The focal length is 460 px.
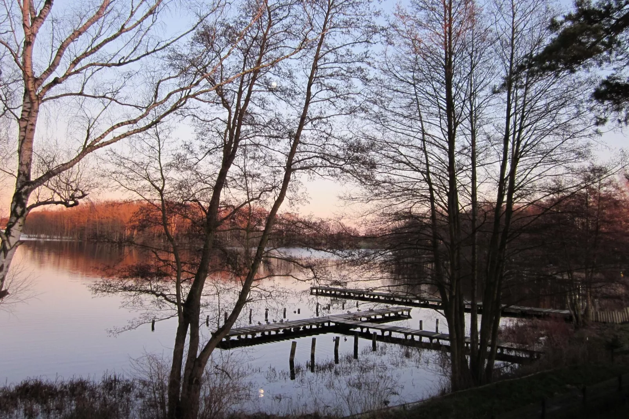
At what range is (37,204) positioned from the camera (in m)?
5.75

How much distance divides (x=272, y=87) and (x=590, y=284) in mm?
11562

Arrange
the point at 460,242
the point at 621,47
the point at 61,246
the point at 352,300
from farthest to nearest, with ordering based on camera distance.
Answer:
the point at 61,246
the point at 352,300
the point at 460,242
the point at 621,47

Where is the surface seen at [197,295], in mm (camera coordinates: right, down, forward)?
(-2936, 2152, 11539)

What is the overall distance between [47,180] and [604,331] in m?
22.7

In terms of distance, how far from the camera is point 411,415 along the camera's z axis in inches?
392

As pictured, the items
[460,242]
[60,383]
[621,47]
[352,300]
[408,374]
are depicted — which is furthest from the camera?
[352,300]

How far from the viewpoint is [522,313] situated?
32.3 m

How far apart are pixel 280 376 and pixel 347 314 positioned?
15.8 metres

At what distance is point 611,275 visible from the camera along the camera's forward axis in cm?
1903

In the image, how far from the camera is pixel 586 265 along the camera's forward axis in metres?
14.1

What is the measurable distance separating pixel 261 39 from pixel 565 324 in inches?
945

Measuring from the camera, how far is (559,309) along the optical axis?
34.6 meters

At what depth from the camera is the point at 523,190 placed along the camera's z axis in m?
11.9

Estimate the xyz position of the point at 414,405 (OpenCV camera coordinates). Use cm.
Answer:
(234, 460, 1081)

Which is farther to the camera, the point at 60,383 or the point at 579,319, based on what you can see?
the point at 579,319

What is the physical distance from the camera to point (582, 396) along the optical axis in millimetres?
9602

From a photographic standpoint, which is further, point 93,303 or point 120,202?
point 93,303

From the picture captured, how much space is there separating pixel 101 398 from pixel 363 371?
11.1 metres

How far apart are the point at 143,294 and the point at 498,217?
9401mm

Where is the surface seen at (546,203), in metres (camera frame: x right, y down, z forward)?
(6.87, -0.19, 13.62)

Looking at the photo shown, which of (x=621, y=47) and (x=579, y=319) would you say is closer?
(x=621, y=47)

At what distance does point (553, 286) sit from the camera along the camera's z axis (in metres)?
20.6
